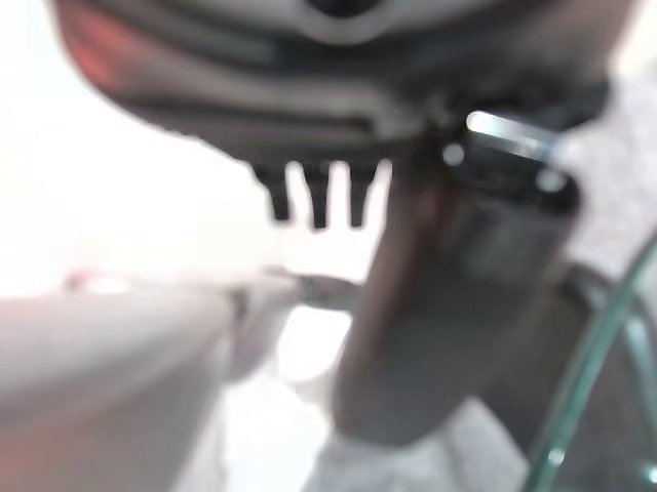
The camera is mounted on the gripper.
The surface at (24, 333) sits 3 in from the camera.
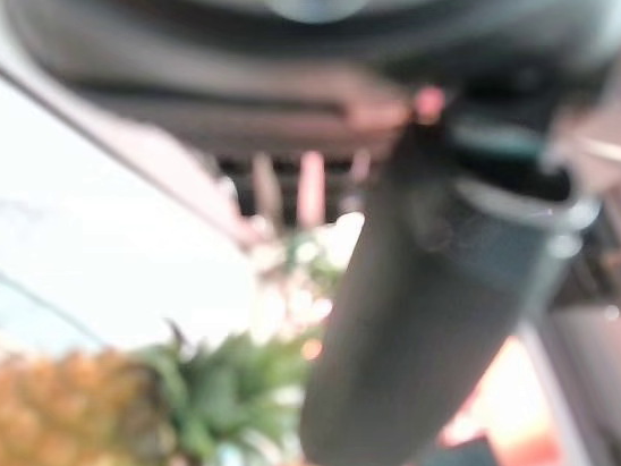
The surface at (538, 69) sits 2 in from the camera.
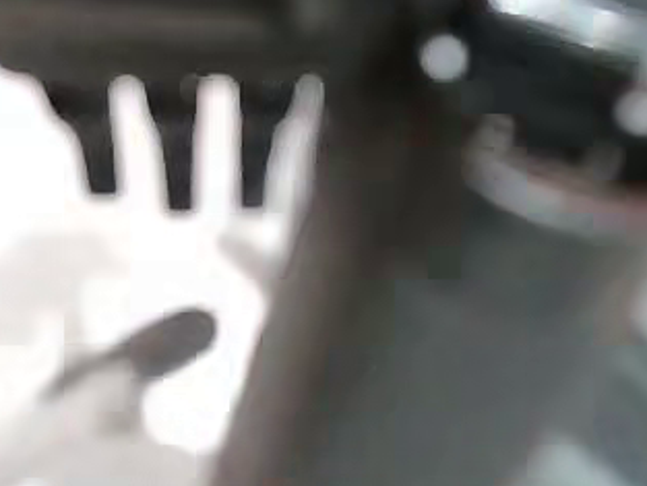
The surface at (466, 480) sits 3 in from the camera.
